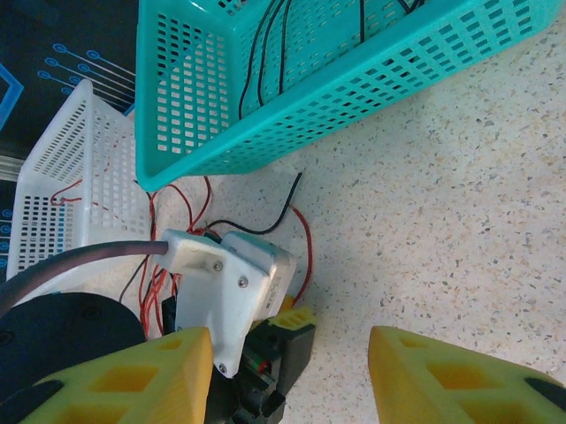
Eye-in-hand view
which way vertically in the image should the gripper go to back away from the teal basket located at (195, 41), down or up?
Down.
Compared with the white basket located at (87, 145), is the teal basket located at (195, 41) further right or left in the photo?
Right.
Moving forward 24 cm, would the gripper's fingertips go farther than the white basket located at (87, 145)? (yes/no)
No.
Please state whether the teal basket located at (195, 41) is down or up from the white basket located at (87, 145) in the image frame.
Up.
